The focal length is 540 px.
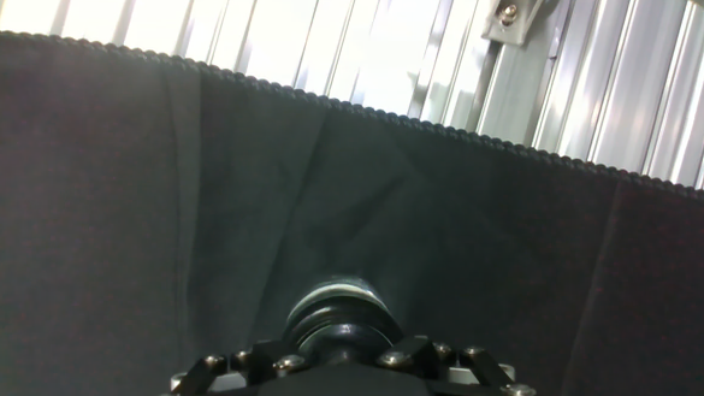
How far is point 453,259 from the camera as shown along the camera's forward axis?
35.5 centimetres

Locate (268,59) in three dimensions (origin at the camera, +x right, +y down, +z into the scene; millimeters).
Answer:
(-54, -90, 352)

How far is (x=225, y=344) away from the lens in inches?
13.77

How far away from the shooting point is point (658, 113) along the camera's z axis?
0.356 metres

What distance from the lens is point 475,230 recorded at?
13.99 inches

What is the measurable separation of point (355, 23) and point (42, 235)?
241mm

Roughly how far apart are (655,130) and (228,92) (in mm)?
278

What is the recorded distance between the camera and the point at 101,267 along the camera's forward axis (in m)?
0.347

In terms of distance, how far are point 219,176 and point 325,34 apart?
0.377ft

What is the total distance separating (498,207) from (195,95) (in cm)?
20.9

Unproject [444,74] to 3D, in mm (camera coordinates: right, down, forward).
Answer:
(61, -81, 356)

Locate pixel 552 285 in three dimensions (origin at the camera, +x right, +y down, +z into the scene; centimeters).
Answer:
(13.2, 5.8, 35.8)

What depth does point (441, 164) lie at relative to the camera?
0.354 meters

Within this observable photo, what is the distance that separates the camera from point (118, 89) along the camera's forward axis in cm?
34.6

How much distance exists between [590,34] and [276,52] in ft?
0.672

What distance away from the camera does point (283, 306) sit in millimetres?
352

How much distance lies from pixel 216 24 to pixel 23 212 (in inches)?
6.69

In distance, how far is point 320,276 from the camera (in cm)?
35.3
